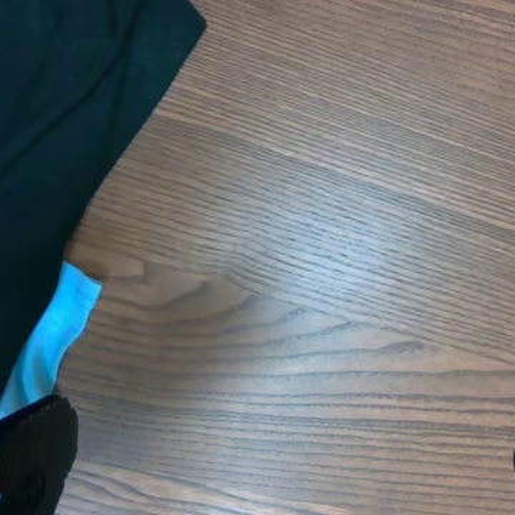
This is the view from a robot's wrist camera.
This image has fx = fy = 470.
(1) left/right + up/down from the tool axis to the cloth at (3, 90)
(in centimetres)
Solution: 15.8 centimetres to the left, 4.4 centimetres up
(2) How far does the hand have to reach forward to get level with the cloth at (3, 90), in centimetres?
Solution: 19.0 centimetres
